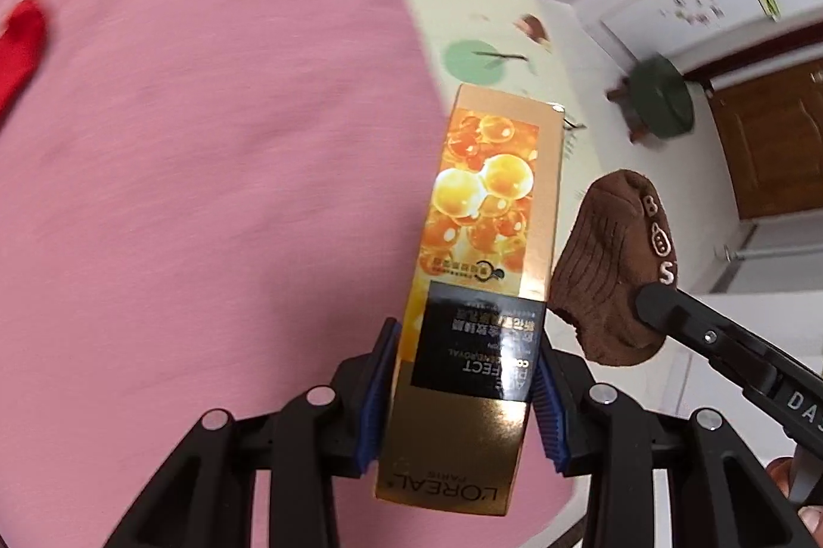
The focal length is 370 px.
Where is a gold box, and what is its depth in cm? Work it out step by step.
Position in the image: (468, 349)
Edges: (411, 290), (544, 313)
Apparent size = √((544 − 411)² + (313 − 290)²) = 135 px
Physical size ≈ 3.7 cm
Depth = focal length × physical size ÷ apparent size = 370 × 3.7 ÷ 135 = 10.1 cm
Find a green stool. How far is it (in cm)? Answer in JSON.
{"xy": [657, 96], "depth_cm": 108.1}
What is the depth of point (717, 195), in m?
1.770
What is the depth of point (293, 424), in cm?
6.5
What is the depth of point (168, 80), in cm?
16.6
